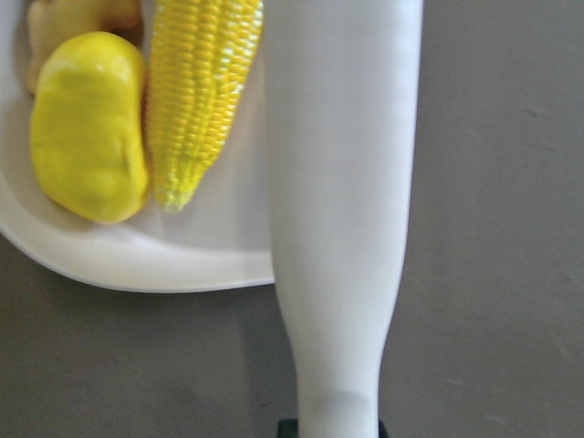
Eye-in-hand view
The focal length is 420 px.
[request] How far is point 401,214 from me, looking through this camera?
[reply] 10.6 centimeters
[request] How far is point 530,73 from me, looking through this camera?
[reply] 21.8 centimeters
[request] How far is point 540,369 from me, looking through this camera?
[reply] 24.1 centimeters
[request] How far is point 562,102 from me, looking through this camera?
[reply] 21.8 centimeters
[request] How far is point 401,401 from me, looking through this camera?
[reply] 25.6 centimeters
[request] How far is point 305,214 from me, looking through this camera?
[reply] 10.3 centimeters
